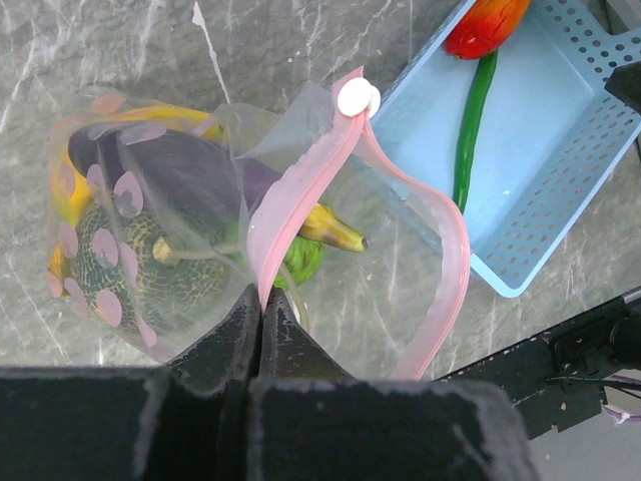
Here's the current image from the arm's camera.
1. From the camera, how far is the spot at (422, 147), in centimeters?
45.5cm.
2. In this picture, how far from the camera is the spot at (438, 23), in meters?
0.458m.
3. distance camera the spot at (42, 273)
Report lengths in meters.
0.354m.
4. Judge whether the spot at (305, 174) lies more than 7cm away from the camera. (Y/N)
Y.
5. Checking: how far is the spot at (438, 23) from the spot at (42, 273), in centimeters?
45.3cm.
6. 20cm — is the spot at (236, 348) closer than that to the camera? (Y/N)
Y.
